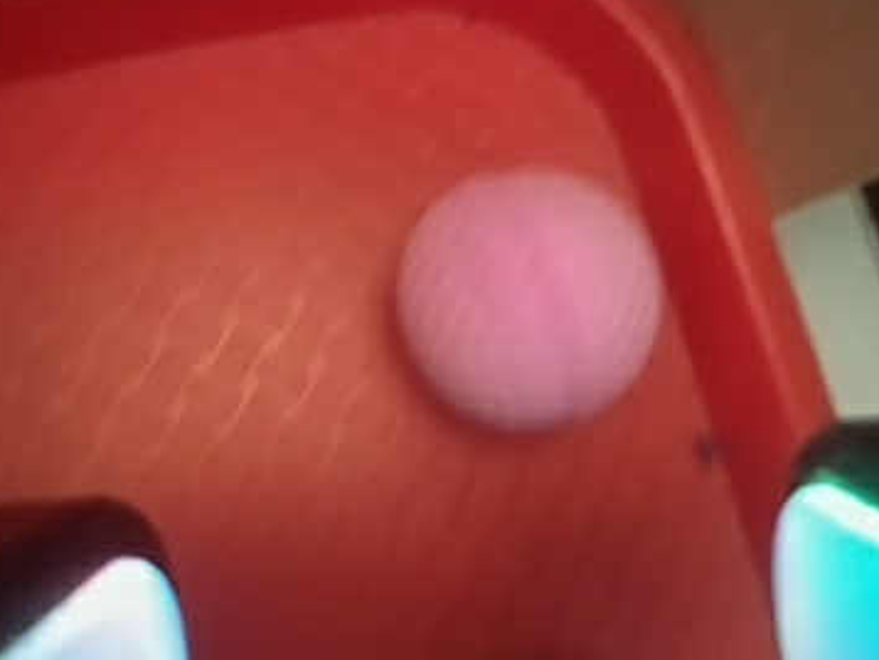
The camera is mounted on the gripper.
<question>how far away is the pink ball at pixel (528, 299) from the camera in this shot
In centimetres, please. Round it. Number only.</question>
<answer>12</answer>
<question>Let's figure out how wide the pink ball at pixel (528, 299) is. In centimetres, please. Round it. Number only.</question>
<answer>4</answer>
